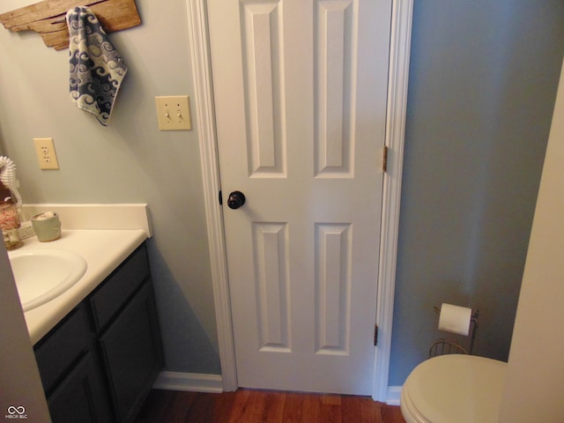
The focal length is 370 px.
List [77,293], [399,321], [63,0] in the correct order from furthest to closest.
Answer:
[399,321], [63,0], [77,293]

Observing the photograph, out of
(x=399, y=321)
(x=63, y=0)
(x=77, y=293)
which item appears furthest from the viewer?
(x=399, y=321)

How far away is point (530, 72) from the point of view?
1.19m

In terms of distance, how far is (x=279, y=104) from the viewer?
4.31 feet

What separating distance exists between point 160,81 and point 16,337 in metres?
0.99

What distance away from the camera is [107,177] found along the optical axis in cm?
146

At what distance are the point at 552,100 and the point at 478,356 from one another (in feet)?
3.10

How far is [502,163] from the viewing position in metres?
1.28

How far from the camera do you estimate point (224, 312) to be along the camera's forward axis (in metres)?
1.59

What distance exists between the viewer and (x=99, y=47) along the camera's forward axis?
1267mm

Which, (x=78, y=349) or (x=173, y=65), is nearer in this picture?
(x=78, y=349)

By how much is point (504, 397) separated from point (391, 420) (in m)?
0.98

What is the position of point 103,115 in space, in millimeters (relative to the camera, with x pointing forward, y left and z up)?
(1338, 643, 348)

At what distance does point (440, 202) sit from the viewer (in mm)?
1351

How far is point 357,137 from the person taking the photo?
1312 millimetres

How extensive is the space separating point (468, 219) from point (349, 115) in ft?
1.91

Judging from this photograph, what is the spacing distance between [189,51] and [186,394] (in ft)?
4.84

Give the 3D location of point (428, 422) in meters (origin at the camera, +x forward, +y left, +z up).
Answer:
(1.09, -0.43, -0.62)

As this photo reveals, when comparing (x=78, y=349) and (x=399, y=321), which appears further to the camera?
(x=399, y=321)

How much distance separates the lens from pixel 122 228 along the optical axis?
59.5 inches

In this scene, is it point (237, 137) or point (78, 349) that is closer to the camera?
point (78, 349)

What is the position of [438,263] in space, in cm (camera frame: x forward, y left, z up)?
(142, -60, -20)

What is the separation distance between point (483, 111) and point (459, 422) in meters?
0.97
